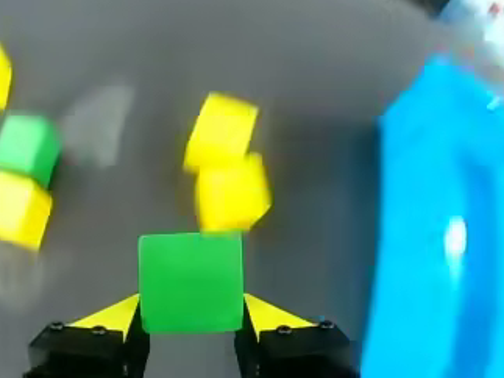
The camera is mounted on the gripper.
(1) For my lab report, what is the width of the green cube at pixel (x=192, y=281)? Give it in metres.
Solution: 0.035
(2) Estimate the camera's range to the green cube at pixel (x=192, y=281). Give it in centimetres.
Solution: 10.7
